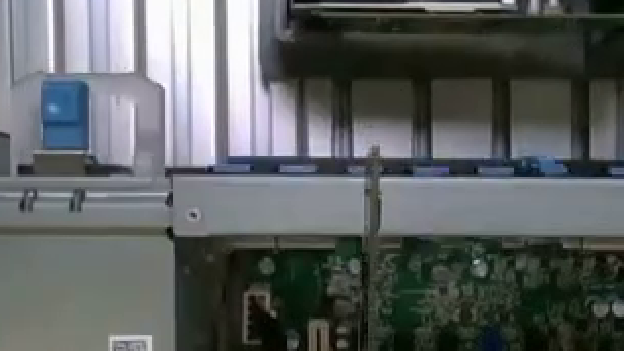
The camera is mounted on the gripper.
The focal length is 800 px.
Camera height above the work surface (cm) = 39.6
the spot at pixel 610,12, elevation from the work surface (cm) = 6.9
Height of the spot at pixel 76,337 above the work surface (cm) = 16.4
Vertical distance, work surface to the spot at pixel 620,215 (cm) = 16.9
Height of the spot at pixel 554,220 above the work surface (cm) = 16.9
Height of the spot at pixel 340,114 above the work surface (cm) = 0.0
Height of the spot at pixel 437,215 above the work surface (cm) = 17.0
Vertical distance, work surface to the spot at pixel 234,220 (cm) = 17.0
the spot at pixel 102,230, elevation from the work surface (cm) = 16.5
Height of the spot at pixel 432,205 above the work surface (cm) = 17.0
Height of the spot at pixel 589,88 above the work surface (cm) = 0.0
